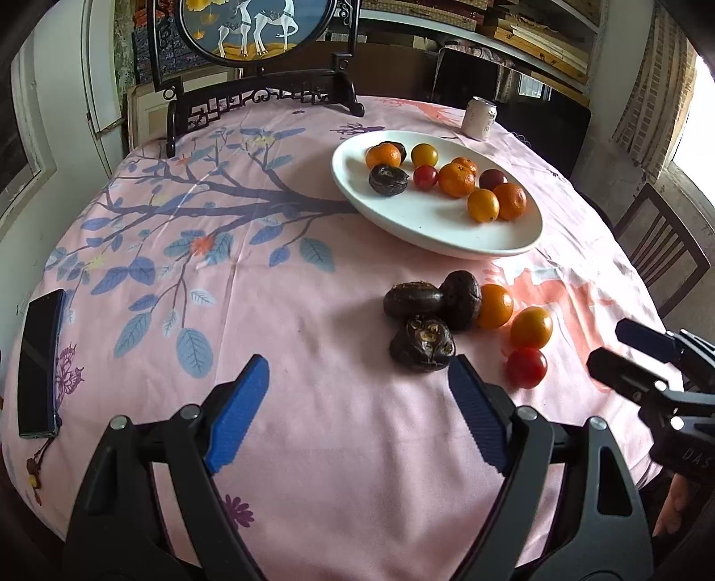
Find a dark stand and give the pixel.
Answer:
[254,48]

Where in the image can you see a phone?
(40, 361)

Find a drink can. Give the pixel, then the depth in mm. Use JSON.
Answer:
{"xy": [479, 117], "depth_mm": 448}

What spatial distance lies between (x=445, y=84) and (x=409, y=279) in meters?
3.346

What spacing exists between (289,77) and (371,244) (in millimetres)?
436

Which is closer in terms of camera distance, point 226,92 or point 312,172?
point 312,172

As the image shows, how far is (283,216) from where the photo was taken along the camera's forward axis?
0.262 m

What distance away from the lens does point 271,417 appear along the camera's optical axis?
0.486 feet

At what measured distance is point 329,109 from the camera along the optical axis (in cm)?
49.7

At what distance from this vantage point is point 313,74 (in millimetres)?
436

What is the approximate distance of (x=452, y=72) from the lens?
7.459 ft

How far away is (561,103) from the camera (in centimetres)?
98.1

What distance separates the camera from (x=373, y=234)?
25.8cm

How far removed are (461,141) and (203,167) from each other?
1.476 feet

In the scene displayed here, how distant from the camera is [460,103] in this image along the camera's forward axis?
91.09 inches

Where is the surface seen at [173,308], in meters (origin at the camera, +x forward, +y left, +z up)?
(0.184, 0.148, -0.020)

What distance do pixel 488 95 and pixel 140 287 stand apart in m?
2.955

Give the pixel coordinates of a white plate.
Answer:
(447, 232)

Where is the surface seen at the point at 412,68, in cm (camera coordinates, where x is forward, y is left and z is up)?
(91.6, -23.9, 94.4)

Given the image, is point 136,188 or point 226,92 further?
point 226,92

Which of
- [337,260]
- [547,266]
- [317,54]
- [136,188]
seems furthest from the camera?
[317,54]

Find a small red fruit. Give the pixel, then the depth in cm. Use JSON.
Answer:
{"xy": [525, 368], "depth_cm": 16.1}
